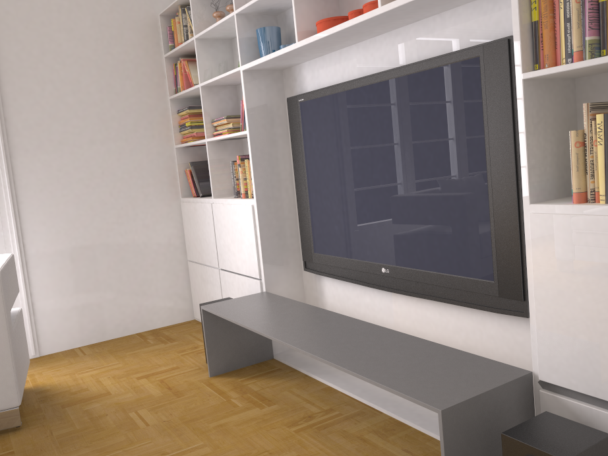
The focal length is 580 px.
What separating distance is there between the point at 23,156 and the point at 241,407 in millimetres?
2471

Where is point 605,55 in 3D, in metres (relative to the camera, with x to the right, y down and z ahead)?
(0.88, -0.50, 1.69)

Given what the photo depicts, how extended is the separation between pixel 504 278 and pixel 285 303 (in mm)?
1370

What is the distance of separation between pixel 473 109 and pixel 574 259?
0.79m

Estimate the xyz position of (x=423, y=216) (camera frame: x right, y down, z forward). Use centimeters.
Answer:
(54, -5, 267)

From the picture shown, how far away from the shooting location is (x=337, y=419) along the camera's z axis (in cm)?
279

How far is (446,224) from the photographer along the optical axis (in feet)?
8.37

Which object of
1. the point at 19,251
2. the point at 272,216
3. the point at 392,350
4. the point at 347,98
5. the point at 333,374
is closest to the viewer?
the point at 392,350

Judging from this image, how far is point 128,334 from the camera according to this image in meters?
4.62

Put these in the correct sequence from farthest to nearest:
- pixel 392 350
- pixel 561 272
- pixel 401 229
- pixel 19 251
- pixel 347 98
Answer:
pixel 19 251 > pixel 347 98 > pixel 401 229 > pixel 392 350 > pixel 561 272

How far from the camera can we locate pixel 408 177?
8.90ft

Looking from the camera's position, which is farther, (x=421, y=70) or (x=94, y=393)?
(x=94, y=393)

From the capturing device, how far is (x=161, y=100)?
15.3ft

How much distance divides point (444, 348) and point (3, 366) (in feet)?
7.12

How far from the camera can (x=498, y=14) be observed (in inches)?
88.7

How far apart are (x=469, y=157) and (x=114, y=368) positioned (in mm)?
2698

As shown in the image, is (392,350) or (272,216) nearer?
(392,350)

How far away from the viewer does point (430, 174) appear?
8.48ft

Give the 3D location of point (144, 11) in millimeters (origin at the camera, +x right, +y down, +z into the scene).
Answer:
(-1243, -1689, 4552)

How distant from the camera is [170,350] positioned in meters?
4.13

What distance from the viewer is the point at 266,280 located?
146 inches

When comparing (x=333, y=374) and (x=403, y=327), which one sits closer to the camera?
(x=403, y=327)

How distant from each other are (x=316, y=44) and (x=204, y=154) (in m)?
2.14
